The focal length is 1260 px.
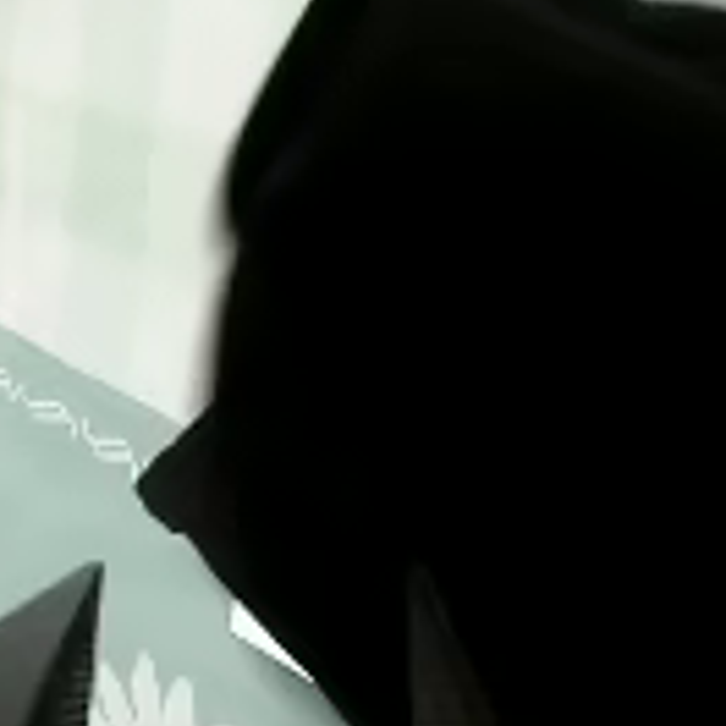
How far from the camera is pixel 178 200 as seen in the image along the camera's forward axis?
341 millimetres

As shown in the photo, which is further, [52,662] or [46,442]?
[46,442]

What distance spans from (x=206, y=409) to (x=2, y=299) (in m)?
0.116

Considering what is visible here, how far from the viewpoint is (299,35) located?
0.971ft

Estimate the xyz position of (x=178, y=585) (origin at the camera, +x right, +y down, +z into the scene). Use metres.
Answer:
(-0.054, 0.065, 0.363)

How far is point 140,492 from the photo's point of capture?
0.370 meters

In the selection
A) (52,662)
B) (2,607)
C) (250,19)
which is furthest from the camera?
(2,607)

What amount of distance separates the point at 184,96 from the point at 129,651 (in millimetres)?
172

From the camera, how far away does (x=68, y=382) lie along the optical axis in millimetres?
394

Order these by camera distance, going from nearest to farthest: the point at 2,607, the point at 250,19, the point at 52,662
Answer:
the point at 52,662 < the point at 250,19 < the point at 2,607

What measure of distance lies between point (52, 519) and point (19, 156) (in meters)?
0.120

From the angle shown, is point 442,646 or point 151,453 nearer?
point 442,646

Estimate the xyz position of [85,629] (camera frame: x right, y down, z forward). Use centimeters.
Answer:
(-3.8, 3.7, 17.0)

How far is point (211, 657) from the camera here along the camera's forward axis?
35.5 centimetres

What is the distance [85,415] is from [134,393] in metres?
0.030

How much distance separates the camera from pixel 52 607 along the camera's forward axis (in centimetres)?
16.9

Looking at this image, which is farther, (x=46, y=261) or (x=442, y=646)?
(x=46, y=261)

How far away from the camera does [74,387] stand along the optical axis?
39.2 centimetres

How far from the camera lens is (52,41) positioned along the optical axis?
377 mm

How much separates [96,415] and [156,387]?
0.035 metres

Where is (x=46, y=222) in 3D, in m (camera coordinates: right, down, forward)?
(-0.100, -0.045, 0.392)

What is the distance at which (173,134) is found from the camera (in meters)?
0.338

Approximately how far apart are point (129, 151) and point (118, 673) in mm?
164
